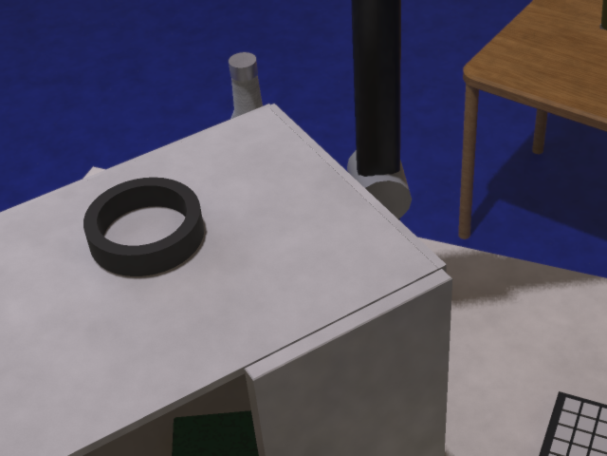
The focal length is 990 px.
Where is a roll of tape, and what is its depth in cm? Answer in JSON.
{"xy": [150, 253], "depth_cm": 79.8}
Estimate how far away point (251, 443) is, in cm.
102.0
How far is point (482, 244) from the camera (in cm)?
232.5
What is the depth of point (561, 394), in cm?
106.5
